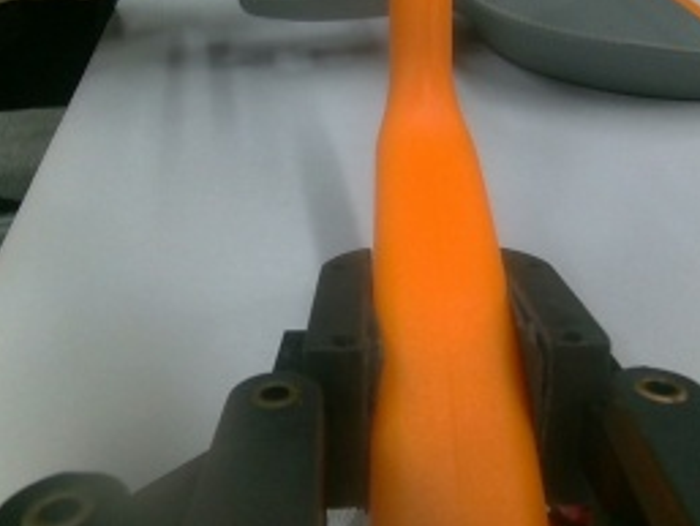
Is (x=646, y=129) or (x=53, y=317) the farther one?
(x=646, y=129)

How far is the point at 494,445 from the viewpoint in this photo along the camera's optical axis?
72mm

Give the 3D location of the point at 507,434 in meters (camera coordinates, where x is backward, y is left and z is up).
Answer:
(-0.074, -0.020, -0.022)

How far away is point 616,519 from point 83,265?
0.191 m

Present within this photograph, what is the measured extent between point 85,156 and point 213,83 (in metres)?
0.075

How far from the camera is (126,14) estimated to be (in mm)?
370

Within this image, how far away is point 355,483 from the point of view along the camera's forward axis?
7.7 centimetres

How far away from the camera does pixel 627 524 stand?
0.062 metres

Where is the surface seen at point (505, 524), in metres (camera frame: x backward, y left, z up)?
(-0.066, -0.018, -0.029)

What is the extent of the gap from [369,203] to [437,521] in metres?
0.164

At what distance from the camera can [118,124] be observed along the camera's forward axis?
27.6 cm

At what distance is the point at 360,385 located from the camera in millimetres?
76

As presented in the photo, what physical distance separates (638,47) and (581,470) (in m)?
0.225

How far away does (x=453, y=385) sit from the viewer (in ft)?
0.255

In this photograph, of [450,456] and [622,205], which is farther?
[622,205]

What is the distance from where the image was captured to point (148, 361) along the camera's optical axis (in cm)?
17.7

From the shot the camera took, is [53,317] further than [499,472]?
Yes

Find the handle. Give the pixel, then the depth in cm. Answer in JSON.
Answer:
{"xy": [442, 333], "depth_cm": 8.2}
